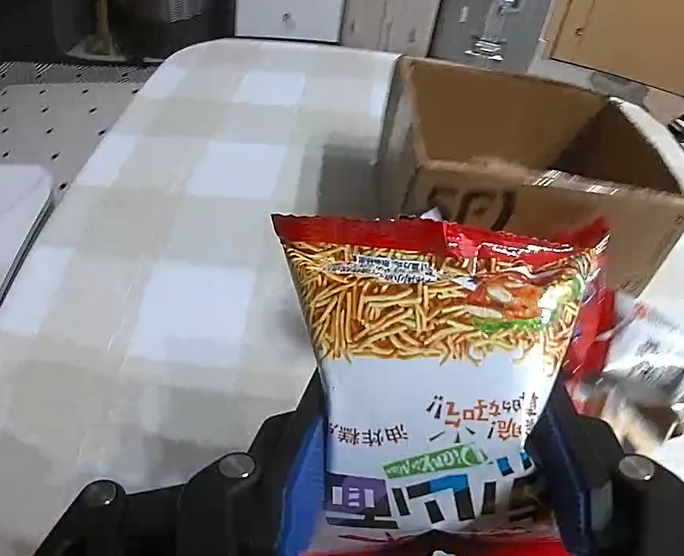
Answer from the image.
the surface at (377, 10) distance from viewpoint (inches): 58.6
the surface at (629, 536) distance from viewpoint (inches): 2.3
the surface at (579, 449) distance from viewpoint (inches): 3.0
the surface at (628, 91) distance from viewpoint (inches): 82.2
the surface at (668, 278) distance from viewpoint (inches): 12.9
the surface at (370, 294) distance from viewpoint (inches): 4.2
